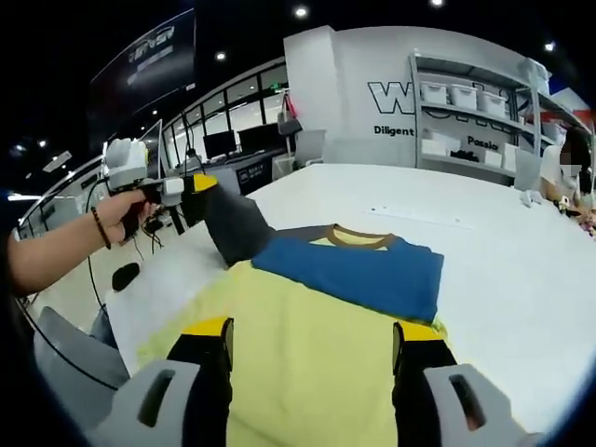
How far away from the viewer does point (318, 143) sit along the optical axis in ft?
7.093

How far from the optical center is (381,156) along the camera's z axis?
105.1cm

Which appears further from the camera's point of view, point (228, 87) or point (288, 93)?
point (228, 87)

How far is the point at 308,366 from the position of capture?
0.172 metres

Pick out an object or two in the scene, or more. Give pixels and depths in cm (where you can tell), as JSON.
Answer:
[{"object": "shirt", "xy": [307, 326], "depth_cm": 21.9}, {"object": "grey sleeve", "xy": [237, 228], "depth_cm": 33.1}, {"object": "table", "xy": [503, 252]}]

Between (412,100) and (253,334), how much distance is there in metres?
2.772

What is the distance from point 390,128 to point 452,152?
0.899m

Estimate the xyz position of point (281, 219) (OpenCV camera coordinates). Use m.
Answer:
(-0.071, -0.035, 0.495)

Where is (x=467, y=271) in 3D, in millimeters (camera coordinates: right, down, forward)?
(266, 64, 249)

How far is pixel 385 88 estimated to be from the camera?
1.888 meters

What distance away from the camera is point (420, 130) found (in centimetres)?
153.5

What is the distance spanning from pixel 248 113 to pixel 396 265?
14.163 feet

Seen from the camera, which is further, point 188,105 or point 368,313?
point 188,105

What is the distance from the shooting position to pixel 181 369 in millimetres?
51

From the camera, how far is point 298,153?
7.909ft

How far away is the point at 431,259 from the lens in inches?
10.95

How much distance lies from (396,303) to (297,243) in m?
0.215
